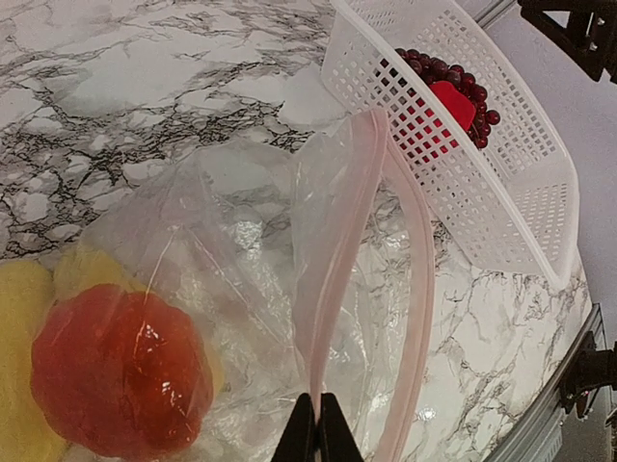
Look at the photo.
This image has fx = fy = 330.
* **how much farther pixel (x=559, y=398) is than pixel (x=282, y=42):** 64 mm.
* **pixel (x=528, y=42) depth:** 544 mm.
* **pixel (x=152, y=208) camera distance:** 204 mm.
* **pixel (x=424, y=158) depth estimate:** 279 mm.
* **pixel (x=547, y=165) camera depth:** 379 mm.
* **estimated depth of pixel (x=253, y=338):** 210 mm.
